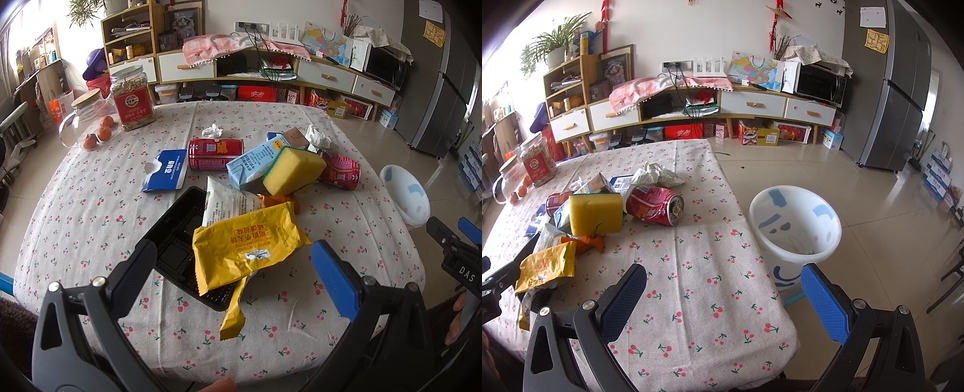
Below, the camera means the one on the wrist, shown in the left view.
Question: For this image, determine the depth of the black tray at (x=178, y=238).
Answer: The black tray at (x=178, y=238) sits about 22.0 centimetres away.

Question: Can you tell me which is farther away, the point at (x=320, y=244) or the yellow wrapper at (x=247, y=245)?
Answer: The farther one is the yellow wrapper at (x=247, y=245).

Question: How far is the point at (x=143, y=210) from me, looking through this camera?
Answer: That's 24.7 centimetres.

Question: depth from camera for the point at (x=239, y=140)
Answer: Depth: 28.3 centimetres.

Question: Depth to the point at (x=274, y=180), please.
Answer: Looks like 22.8 centimetres.

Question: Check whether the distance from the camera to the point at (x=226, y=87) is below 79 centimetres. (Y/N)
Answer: N

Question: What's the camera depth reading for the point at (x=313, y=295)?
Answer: Somewhere near 17.7 centimetres.

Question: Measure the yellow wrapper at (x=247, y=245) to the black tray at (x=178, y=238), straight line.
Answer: Best guess: 9.3 centimetres.

